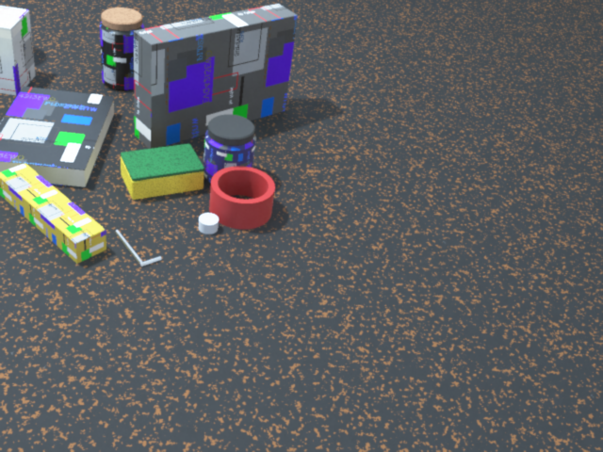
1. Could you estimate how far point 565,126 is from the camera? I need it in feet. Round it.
5 feet
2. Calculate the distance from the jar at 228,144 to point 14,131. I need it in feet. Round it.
1 foot
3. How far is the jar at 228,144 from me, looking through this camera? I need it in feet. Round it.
4 feet
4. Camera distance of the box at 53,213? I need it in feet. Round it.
3 feet
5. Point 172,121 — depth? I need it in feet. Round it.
4 feet
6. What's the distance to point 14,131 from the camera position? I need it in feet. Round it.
4 feet
